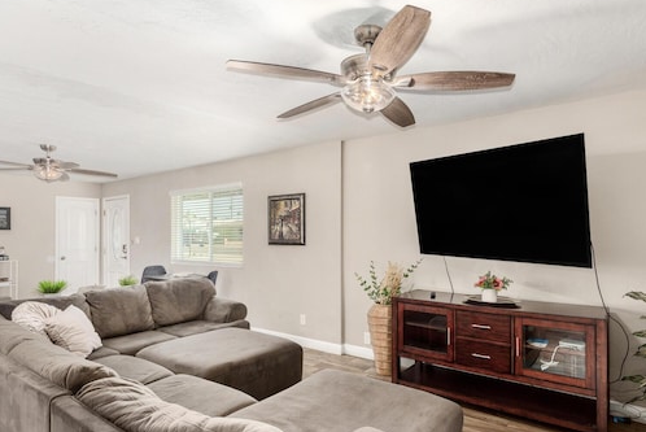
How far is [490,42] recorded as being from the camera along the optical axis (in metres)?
2.12

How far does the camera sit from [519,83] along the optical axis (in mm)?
2652

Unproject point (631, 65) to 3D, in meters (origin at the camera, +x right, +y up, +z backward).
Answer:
(1.83, 0.89, -2.34)

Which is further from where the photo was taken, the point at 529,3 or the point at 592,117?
the point at 592,117

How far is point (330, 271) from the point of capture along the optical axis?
432cm

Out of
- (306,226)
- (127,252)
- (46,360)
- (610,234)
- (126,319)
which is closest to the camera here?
(46,360)

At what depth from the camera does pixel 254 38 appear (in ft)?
6.93

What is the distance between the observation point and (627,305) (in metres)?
2.70

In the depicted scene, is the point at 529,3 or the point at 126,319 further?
the point at 126,319

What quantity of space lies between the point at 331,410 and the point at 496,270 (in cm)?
205

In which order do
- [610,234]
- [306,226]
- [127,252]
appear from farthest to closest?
[127,252], [306,226], [610,234]

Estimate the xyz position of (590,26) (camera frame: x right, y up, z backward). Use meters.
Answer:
(1.31, 0.92, -1.94)

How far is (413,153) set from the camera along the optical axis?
12.5 ft

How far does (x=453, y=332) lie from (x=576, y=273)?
3.41 feet

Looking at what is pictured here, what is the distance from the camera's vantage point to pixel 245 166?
17.3 feet

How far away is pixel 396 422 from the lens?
175 centimetres

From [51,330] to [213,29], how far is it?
2.21 m

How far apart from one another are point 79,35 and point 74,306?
6.51 feet

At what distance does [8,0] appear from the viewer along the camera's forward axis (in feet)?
6.03

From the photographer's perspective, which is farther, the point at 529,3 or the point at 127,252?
the point at 127,252

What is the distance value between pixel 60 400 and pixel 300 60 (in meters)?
1.97

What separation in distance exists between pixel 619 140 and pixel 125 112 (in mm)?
3822

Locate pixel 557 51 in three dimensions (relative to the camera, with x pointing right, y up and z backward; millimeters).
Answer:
(1299, 908, -2200)
